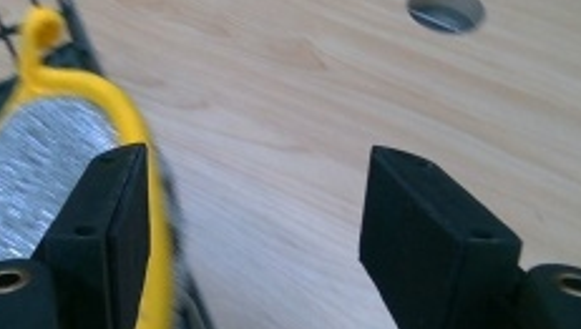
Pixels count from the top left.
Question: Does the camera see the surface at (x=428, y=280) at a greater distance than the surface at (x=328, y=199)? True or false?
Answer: False

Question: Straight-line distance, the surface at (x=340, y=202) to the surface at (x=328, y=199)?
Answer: 0.006 m

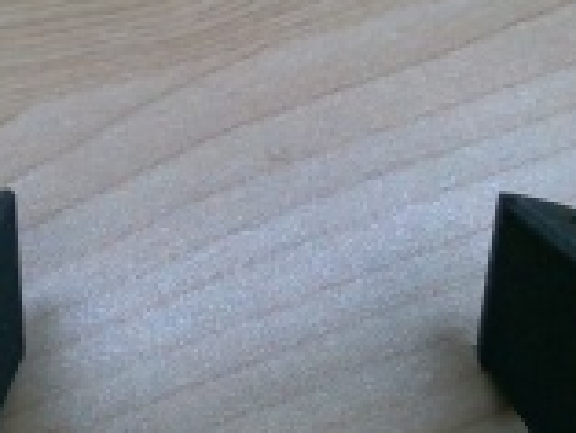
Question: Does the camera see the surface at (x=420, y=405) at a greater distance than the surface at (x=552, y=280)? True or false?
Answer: True

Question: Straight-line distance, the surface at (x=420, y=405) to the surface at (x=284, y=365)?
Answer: 0.018 m

